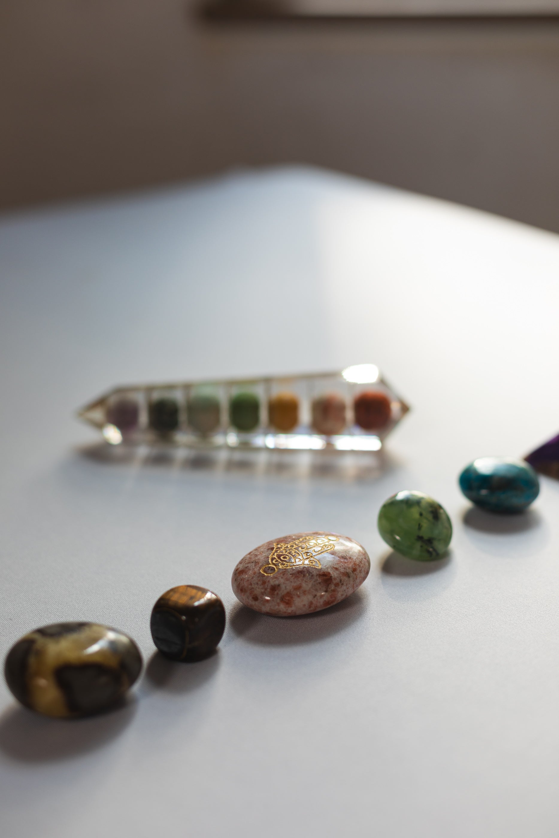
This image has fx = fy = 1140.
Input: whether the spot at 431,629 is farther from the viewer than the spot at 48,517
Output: no
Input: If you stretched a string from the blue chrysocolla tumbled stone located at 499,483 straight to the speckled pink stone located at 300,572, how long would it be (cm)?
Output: 7.5
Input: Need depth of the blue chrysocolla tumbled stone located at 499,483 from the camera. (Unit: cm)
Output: 32.8
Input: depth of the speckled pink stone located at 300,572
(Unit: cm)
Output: 28.5
